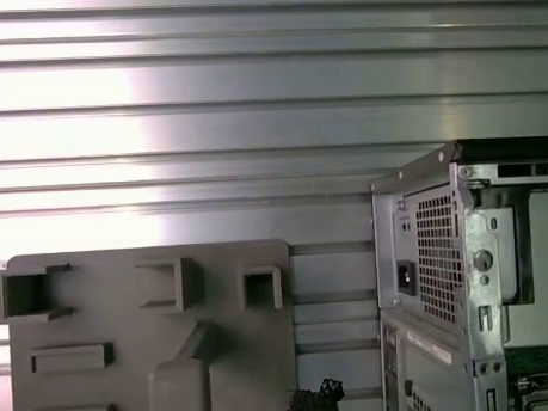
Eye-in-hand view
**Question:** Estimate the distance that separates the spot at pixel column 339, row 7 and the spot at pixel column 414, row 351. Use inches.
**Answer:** ~10.9 in

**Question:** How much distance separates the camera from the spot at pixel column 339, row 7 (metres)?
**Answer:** ~0.394 m

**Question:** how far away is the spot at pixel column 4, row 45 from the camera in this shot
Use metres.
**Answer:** ~0.383 m

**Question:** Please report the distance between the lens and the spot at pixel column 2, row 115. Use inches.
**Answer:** ~14.9 in

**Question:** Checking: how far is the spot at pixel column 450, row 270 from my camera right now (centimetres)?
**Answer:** ~26.4 cm

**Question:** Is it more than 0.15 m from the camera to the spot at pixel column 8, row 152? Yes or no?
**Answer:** yes

